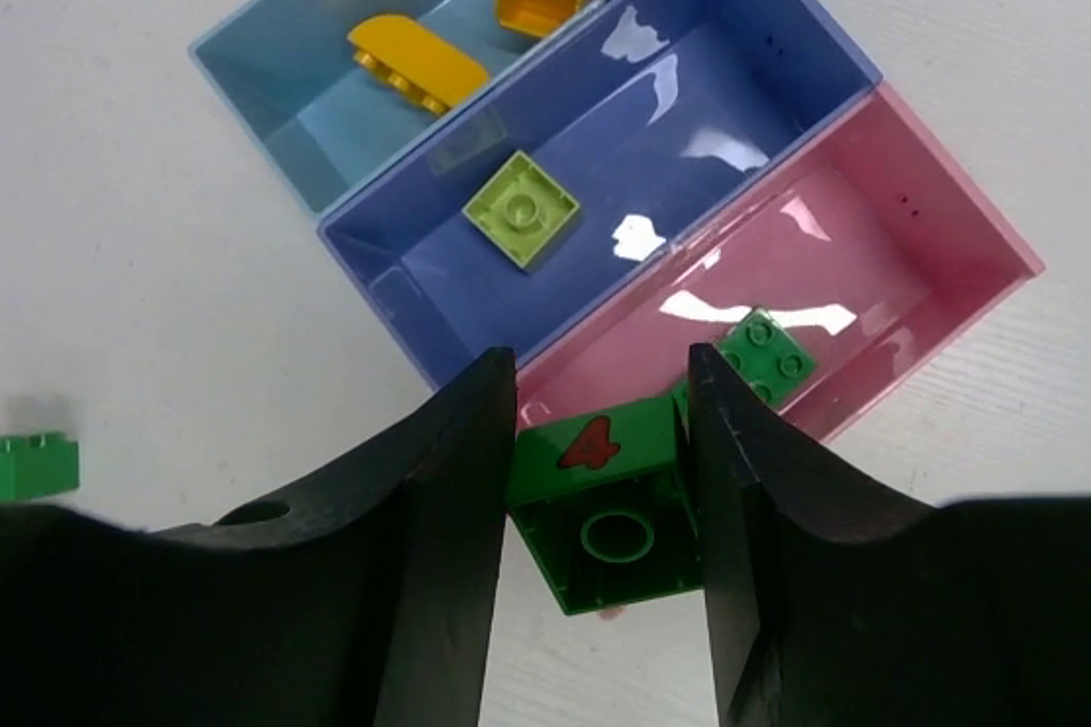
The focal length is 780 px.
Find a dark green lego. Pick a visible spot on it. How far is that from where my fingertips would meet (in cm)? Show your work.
Where the fingertips would meet: pixel (603, 362), depth ~ 14.9 cm
Dark green lego: pixel (598, 500), depth ~ 13.5 cm
Forward = object depth - fingertip depth = 13.5 - 14.9 = -1.4 cm
Right of the fingertips ~ 0.0 cm
Down from the fingertips ~ 2.3 cm
Straight-line distance = sqrt(forward**2 + right**2 + down**2) = sqrt((-1.4)**2 + 0.0**2 + 2.3**2) = 2.7 cm
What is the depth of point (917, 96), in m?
0.31
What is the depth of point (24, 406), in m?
0.31
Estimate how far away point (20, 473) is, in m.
0.28
